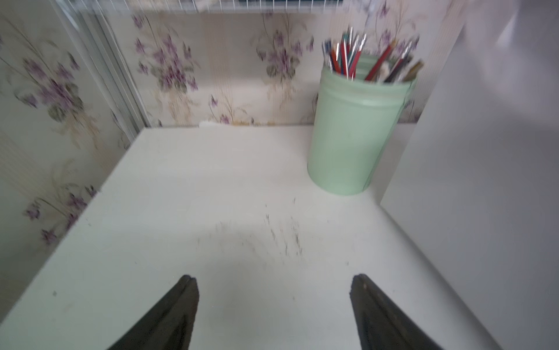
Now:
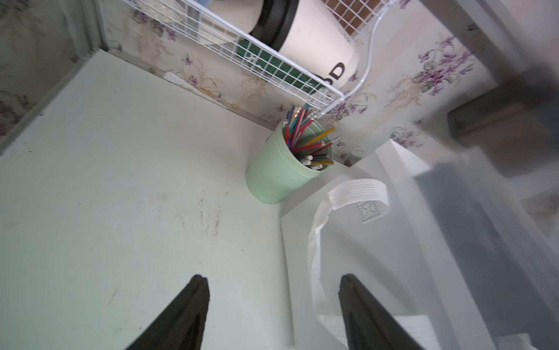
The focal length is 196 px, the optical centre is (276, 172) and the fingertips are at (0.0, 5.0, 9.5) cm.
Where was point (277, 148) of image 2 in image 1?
[332, 94]
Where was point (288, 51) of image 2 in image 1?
out of view
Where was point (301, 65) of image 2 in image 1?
out of view
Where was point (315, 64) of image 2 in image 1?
out of view
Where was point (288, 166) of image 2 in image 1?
[360, 104]
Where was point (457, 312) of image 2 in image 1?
out of view
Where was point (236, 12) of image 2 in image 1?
out of view
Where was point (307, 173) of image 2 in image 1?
[393, 97]
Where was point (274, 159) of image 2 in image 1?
[335, 110]
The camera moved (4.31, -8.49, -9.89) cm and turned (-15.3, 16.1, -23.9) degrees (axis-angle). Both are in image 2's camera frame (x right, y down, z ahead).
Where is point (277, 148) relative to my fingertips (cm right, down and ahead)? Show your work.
Same point in image 1: (332, 94)
Lens distortion: small
Corrected for the turn = (332, 94) rotated by (15.3, -16.1, 23.9) degrees = (320, 56)
Shift in y = 56 − 148 = -92 px
Pixels from centre = 56 − 172 = -116 px
Depth = (focal length × move down − pixels from centre × move ahead) ÷ shift = (196 × (-8.49) − (-116) × (-9.89)) ÷ (-92) = (-1664.04 − 1147.24) ÷ (-92) = -2811.28 ÷ (-92) = 30.6 cm
Right of the camera ≈ 0.1 cm
Down from the camera ≈ -3.5 cm
Offset = (right, down, depth) − fingertips = (0.1, -3.5, 30.6) − (0.0, 5.0, 9.5) = (0.1, -8.5, 21.1) cm
Between the fingers? no
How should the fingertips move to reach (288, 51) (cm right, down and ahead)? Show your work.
Same point in image 1: out of view, so can't triangulate
Estimated depth ≈ 21.3 cm
Right of the camera ≈ 1.4 cm
Down from the camera ≈ -12.3 cm
Offset = (right, down, depth) − fingertips = (1.4, -12.3, 21.3) − (0.0, 5.0, 9.5) = (1.4, -17.3, 11.8) cm
Between the fingers? no
